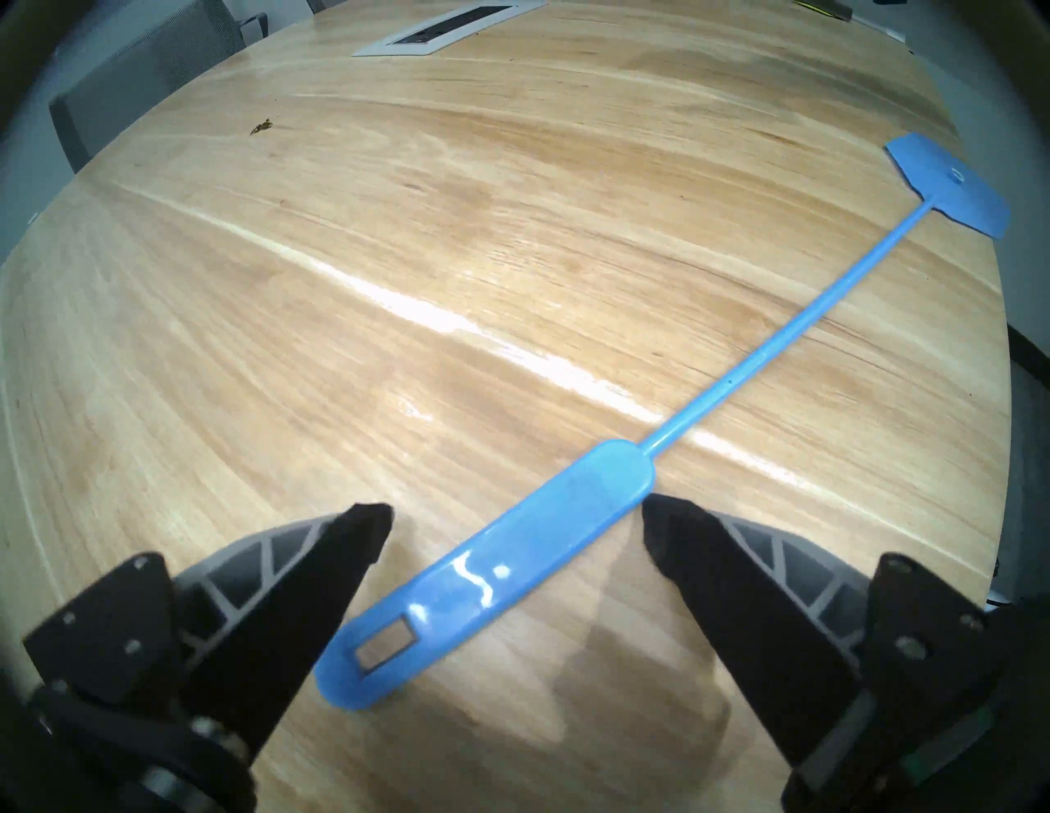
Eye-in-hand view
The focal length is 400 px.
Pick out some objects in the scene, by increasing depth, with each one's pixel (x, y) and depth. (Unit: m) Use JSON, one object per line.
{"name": "blue fly swatter", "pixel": [425, 618], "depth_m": 0.105}
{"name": "white rectangular frame", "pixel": [386, 46], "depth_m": 0.378}

